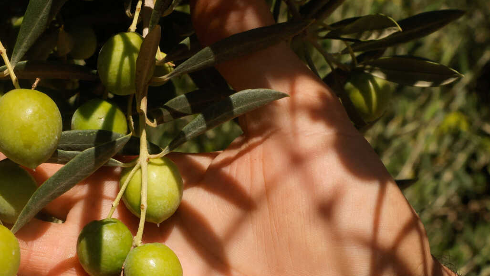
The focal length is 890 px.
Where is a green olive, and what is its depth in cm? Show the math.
Pixel: (26, 126)
Opposite edges: (16, 89), (37, 165)
Span in pixels = √((37 − 16)² + (165 − 89)²) = 79 px
Real span ≈ 2.1 cm
Depth = focal length × real span / span in pixels = 890 × 2.1 / 79 = 23.7 cm
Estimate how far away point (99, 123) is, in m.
0.280
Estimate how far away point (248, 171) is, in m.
0.374
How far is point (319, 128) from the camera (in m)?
0.347
